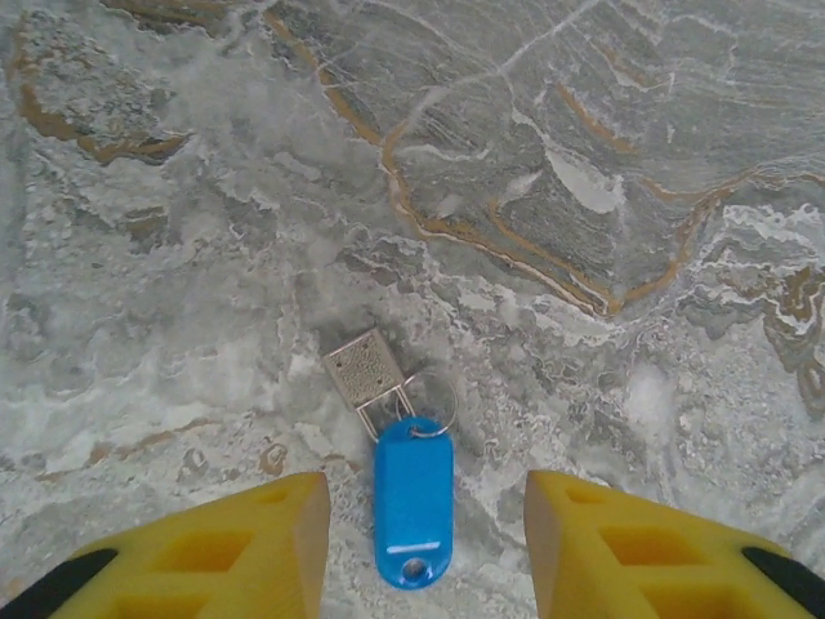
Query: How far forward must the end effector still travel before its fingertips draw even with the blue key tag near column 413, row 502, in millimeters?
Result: 33
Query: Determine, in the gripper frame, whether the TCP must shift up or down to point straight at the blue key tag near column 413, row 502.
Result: down
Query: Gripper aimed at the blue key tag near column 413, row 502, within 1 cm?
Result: Nope
